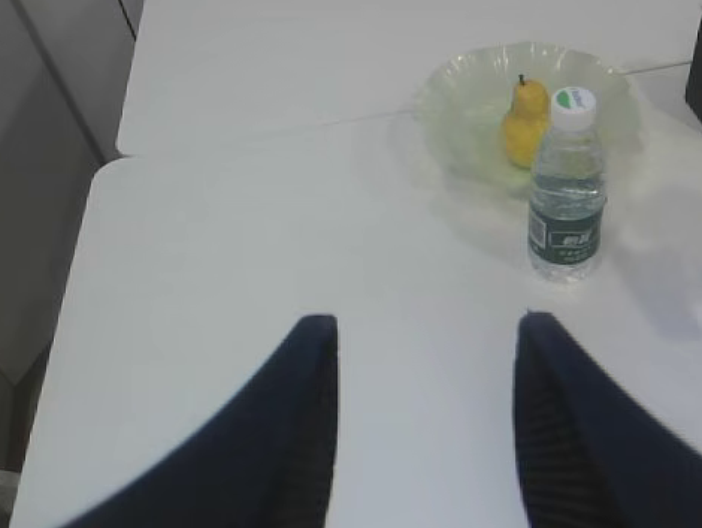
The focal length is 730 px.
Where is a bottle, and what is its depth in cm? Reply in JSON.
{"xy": [568, 198], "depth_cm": 55.2}
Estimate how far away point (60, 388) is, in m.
0.593
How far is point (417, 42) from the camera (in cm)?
91.2
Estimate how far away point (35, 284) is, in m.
1.375
